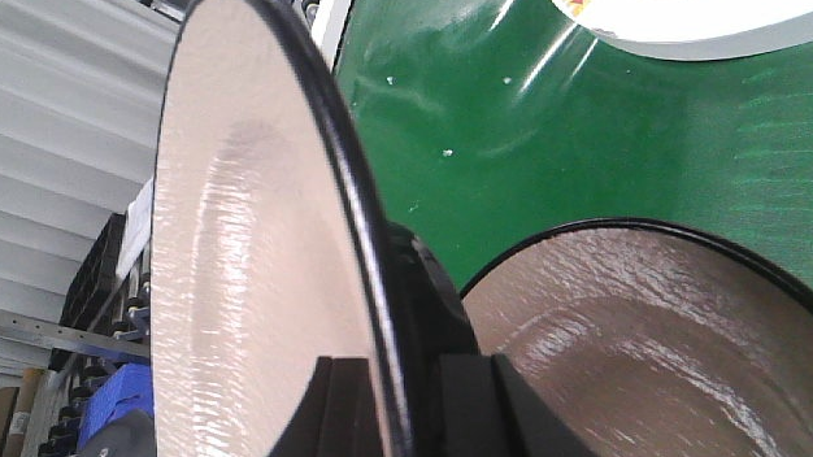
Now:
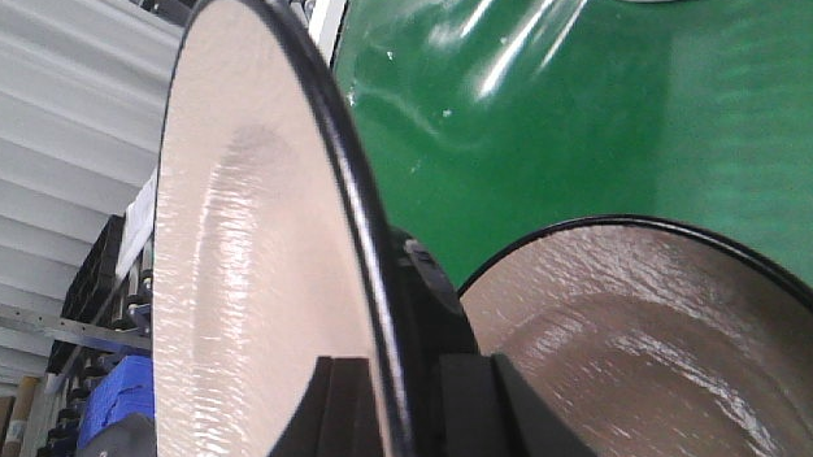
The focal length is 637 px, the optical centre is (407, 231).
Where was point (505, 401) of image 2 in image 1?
on the gripper
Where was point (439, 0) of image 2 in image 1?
[441, 27]
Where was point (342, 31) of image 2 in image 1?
[342, 47]
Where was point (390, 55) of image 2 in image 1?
[390, 79]
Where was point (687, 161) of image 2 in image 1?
hidden
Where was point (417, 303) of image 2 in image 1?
on the gripper
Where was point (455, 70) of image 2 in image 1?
[456, 106]
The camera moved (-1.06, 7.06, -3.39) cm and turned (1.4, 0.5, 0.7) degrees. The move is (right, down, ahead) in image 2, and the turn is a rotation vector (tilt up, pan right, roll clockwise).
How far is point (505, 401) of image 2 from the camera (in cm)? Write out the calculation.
Same point in image 1: it moves with the camera, so can't triangulate
Estimated depth ≈ 9.5 cm
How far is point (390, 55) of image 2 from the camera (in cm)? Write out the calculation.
Same point in image 1: (390, 79)
Lens distortion: small
With the camera's turn undone = (390, 79) rotated by (-1.4, -0.5, -0.7) degrees = (383, 96)
Disparity in y = 96 - 55 = 41 px
Pixels from centre = 96 - 231 = -135 px
Depth = (focal length × move down - pixels from centre × move ahead) / disparity = (637 × 7.06 - (-135) × (-3.39)) / 41 = (4497.22 - 457.65) / 41 = 4039.57 / 41 = 98.5 cm
